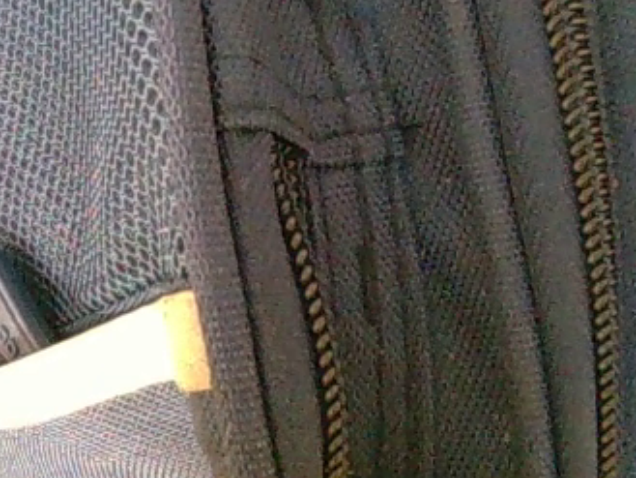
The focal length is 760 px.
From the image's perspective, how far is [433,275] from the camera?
0.10 m

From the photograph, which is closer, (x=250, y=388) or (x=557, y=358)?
(x=250, y=388)

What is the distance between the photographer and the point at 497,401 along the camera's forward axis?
0.352 ft

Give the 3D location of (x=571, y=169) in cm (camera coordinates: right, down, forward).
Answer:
(3.4, -0.9, 10.5)

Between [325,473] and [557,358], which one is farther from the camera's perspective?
[557,358]

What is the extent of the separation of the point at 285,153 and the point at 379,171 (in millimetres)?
18

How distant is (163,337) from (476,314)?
4.3cm

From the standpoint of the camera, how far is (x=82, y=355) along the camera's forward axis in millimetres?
96

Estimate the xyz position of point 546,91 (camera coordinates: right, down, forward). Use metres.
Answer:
(0.030, -0.019, 0.102)

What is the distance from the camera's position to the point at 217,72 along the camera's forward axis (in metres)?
0.08

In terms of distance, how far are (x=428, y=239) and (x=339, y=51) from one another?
0.03m

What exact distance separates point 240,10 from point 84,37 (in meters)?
0.02

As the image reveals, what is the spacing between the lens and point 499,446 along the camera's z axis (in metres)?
0.11

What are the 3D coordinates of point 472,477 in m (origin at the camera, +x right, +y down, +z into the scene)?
(0.022, 0.034, 0.109)

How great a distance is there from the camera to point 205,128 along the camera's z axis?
7.5 cm

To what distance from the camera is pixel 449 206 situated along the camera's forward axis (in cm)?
9.9

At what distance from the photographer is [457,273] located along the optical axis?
0.10 metres

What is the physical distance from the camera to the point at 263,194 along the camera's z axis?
78 millimetres

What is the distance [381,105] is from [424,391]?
0.04 meters
